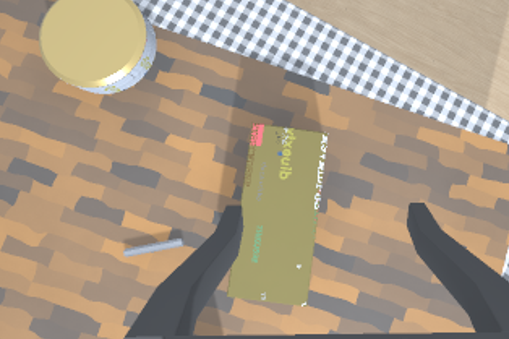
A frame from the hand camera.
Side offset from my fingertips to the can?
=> 17 cm left
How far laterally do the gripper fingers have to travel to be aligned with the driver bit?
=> 13 cm left
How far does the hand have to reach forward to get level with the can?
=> roughly 18 cm
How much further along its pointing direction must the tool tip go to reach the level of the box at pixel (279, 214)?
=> roughly 10 cm
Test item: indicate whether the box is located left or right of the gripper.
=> left
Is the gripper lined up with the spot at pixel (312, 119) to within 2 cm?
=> no
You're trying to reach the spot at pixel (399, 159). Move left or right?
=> right
